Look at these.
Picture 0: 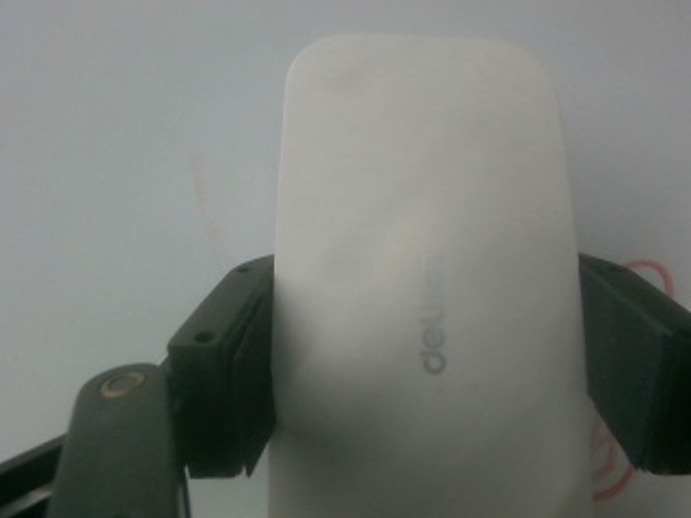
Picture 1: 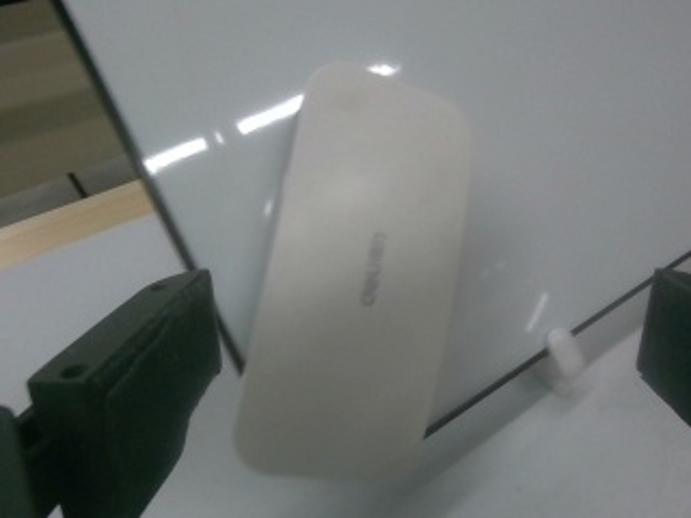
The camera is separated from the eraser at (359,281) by 14.8 cm.
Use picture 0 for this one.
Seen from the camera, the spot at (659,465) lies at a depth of 6.9 cm.
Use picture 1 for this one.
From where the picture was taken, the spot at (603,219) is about 20.6 cm away.
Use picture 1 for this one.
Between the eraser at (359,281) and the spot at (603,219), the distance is 13.0 cm.
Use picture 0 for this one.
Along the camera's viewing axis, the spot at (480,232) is 9.1 cm out.
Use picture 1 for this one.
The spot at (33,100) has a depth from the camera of 118.5 cm.
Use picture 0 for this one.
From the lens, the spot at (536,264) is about 9.0 cm away.
